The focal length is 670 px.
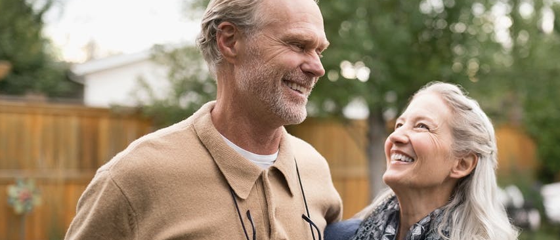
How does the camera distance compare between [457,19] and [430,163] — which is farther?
[457,19]

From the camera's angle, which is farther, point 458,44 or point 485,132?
point 458,44

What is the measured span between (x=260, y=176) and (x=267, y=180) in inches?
1.0

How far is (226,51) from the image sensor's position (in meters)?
2.09

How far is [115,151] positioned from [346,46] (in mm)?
3457

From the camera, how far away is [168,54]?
9888 millimetres

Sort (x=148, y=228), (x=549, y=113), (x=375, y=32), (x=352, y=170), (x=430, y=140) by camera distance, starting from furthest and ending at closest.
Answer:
(x=549, y=113)
(x=352, y=170)
(x=375, y=32)
(x=430, y=140)
(x=148, y=228)

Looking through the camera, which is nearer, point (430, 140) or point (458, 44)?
point (430, 140)

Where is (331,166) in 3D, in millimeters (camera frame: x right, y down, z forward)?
(853, 782, 11139)

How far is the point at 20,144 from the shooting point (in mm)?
8230

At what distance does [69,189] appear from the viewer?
28.3ft

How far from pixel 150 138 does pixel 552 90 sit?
8.75 meters

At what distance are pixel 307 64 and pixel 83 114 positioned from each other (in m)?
7.33

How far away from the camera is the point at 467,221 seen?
2.36 m

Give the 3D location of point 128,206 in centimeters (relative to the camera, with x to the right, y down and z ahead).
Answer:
(-43, 25, 190)

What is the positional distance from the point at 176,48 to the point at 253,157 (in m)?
7.89

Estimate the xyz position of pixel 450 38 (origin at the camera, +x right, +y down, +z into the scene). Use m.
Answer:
(2.27, -1.09, 8.87)

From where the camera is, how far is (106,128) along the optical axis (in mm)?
9029

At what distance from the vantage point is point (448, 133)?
2.42 metres

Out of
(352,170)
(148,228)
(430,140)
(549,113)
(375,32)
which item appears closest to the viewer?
(148,228)

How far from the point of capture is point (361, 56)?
27.4 ft

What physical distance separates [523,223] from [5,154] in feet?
28.1

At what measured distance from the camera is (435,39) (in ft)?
29.4
